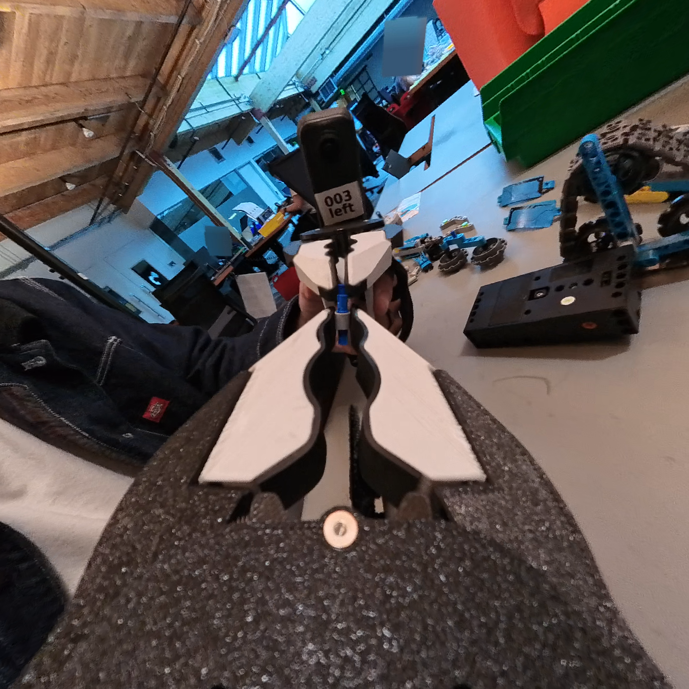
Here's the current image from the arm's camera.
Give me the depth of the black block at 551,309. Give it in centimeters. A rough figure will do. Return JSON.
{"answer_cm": 20}
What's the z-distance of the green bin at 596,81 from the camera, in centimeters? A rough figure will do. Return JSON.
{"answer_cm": 35}
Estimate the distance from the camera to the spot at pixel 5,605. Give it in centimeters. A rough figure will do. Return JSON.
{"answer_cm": 25}
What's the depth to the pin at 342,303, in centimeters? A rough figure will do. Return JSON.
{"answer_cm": 14}
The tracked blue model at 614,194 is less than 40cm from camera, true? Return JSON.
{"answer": true}
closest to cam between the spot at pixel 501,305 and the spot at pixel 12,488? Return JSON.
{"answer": "spot at pixel 501,305"}
